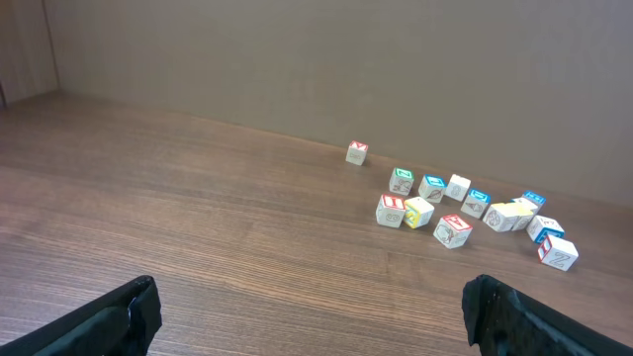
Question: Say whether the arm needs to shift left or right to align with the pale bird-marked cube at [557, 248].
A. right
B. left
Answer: A.

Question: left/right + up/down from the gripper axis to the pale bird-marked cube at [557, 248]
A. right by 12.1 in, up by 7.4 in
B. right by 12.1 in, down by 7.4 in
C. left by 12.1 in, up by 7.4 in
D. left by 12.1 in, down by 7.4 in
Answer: B.

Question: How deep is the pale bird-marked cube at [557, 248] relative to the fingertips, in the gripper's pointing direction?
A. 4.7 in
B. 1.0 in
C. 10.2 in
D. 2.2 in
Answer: C.

